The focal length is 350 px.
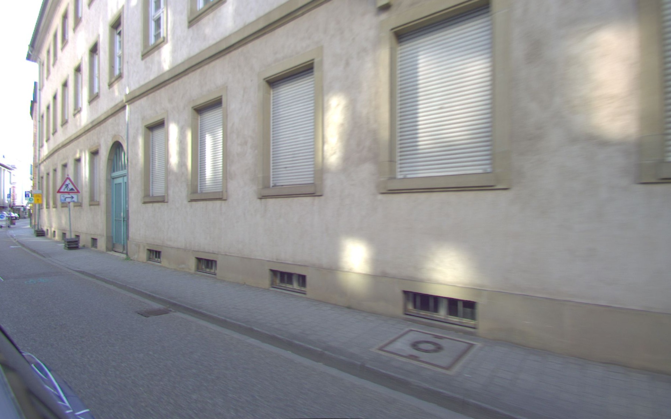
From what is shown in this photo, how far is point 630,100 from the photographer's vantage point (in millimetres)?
3232

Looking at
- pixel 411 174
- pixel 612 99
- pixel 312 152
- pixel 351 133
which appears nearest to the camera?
pixel 612 99

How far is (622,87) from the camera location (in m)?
3.30

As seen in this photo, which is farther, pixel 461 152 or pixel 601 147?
pixel 461 152

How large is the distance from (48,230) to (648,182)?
27.7 metres

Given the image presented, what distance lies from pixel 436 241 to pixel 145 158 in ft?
30.2

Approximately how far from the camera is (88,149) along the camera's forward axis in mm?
14814

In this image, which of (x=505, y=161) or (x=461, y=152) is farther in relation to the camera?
(x=461, y=152)

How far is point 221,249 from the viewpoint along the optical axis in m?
7.57

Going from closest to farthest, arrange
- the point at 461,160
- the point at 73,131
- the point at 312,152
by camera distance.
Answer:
the point at 461,160 < the point at 312,152 < the point at 73,131

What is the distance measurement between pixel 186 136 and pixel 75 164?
11.9 metres

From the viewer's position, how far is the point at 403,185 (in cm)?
467

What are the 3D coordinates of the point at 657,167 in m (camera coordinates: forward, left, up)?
(3.10, -2.90, 0.36)

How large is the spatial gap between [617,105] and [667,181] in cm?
79

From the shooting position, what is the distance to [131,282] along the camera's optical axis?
35.0 ft

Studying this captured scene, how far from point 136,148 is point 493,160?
10198 mm

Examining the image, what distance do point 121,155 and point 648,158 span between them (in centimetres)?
1404

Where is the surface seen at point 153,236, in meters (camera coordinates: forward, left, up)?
(9.83, 4.99, -0.78)

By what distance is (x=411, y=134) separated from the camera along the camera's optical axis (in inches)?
190

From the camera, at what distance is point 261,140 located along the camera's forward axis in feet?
21.9

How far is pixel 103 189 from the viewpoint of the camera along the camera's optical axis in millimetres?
13274

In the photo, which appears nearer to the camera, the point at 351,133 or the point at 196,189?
the point at 351,133

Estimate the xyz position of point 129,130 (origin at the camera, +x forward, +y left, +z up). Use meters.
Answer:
(10.94, 6.29, 2.39)
